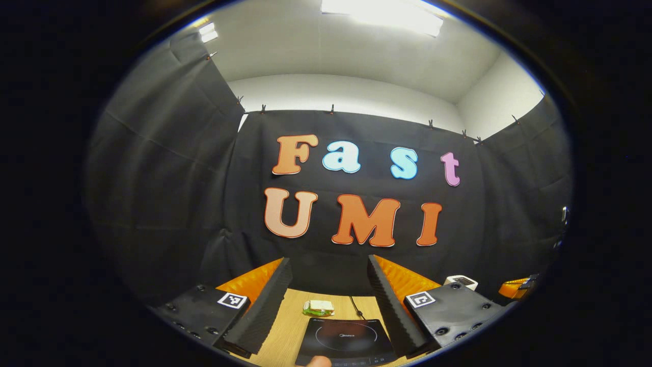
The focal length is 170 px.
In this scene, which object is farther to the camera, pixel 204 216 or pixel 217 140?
pixel 217 140

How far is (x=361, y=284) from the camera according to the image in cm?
75.1

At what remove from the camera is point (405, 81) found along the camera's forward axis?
6.587 ft

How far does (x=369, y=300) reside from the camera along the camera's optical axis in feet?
2.143

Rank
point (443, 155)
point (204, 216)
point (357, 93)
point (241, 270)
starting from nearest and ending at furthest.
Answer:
point (204, 216), point (241, 270), point (443, 155), point (357, 93)

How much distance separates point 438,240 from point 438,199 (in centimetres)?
29.0

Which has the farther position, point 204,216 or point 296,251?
point 296,251

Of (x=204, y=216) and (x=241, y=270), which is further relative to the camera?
(x=241, y=270)

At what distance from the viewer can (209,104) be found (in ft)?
2.165

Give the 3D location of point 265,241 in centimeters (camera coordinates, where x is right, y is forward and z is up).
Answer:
(-35.8, 87.3, -38.5)

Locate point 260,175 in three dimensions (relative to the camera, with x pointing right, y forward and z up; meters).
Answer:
(-0.421, 0.995, 0.070)

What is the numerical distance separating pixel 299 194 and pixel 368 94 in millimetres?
2210

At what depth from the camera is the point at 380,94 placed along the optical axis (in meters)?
2.102

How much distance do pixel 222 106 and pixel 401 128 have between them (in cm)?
126.3

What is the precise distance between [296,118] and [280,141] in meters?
0.261

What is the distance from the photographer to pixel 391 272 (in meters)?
0.103

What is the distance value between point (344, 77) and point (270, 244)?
2897 mm

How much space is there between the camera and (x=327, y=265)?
31.59 inches

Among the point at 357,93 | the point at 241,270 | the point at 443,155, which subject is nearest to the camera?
the point at 241,270

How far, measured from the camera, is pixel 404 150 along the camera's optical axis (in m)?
0.957

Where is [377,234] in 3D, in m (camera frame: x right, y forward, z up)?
(0.281, 0.812, -0.304)

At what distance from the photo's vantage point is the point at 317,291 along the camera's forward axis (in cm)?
75.9

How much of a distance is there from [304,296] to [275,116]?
1.413m
